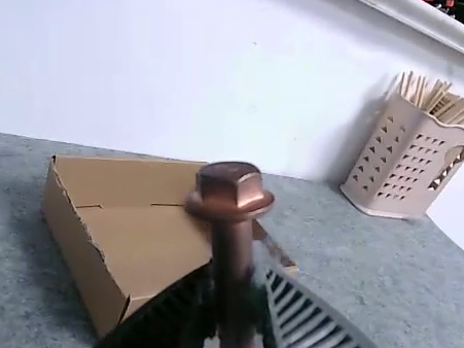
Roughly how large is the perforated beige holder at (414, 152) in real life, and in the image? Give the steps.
Physical span ~ 15.9 cm
Opposite edges: (381, 215), (435, 118)
Apparent span = sqrt((435 - 381)**2 + (215 - 118)**2) = 111 px
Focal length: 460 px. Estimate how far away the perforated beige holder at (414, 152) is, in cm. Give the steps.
Depth = focal length * physical span / apparent span = 460 * 15.9 / 111 = 65.9 cm
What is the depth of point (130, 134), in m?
0.505
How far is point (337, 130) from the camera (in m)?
0.652
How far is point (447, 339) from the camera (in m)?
0.491
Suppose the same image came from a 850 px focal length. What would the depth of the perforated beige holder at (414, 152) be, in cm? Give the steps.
Depth = focal length * physical span / apparent span = 850 * 15.9 / 111 = 121.8 cm
